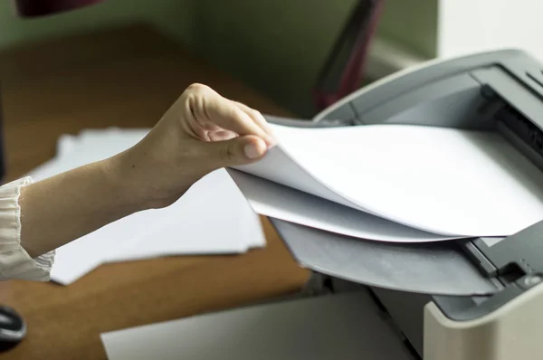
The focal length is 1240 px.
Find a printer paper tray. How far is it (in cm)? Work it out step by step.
Pixel: (385, 262)
Endpoints: (279, 233), (496, 286)
Apparent span = sqrt((496 - 279)^2 + (286 - 233)^2) = 223 px
Actual span ≈ 21.0 cm
Depth = focal length * actual span / apparent span = 1240 * 21.0 / 223 = 116.8 cm
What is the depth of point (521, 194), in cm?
130.5
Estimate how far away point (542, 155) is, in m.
1.342
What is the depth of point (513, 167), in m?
1.350
